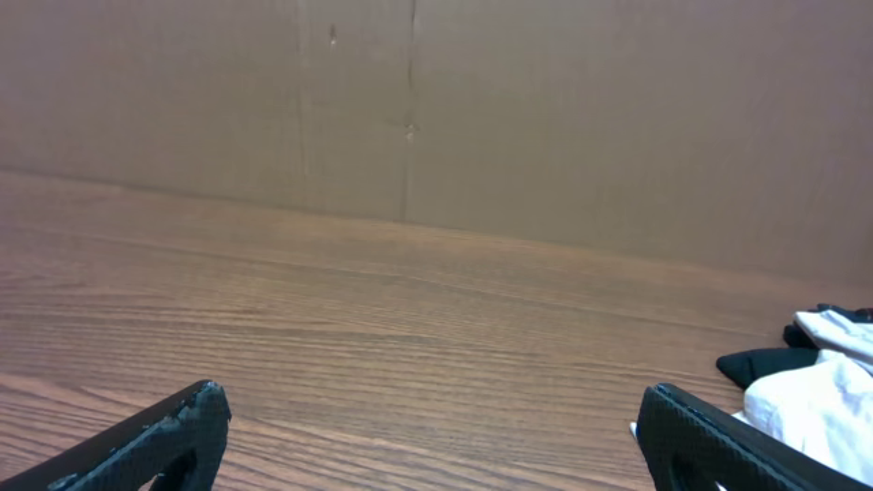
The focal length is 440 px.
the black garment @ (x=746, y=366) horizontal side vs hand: Right
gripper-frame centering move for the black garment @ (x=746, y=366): Right 271 millimetres; down 184 millimetres
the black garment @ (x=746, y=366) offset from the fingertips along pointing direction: 233 millimetres
